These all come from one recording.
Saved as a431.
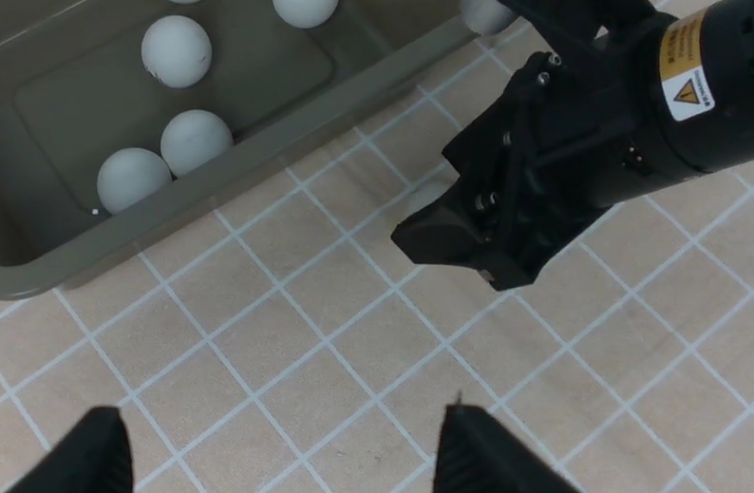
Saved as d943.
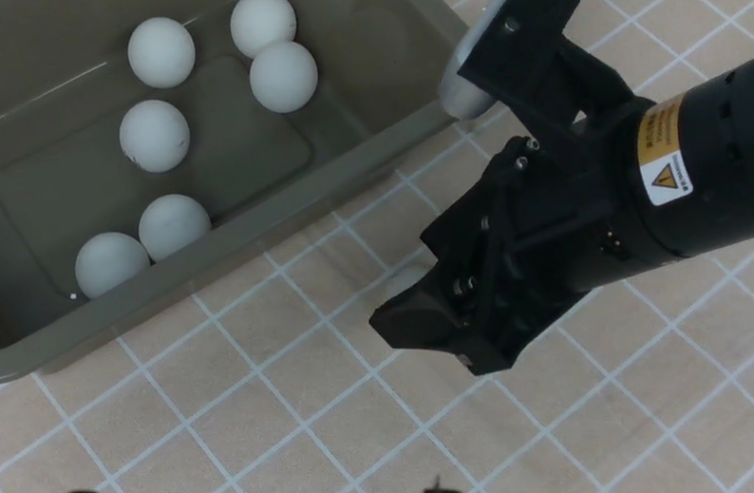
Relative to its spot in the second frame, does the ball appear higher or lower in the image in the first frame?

higher

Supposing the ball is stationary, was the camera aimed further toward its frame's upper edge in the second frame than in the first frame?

yes

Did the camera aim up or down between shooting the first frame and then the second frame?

up

